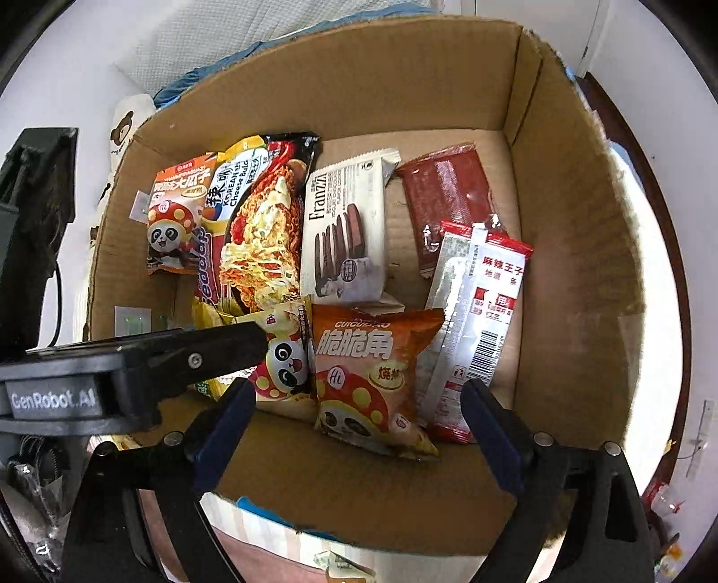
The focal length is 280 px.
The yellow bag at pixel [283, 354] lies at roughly 170 mm from the camera.
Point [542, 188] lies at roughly 124 mm from the camera.
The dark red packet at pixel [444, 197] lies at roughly 167 mm from the camera.
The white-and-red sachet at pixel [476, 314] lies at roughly 157 mm from the camera.
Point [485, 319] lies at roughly 156 mm from the camera.
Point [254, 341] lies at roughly 105 mm from the camera.
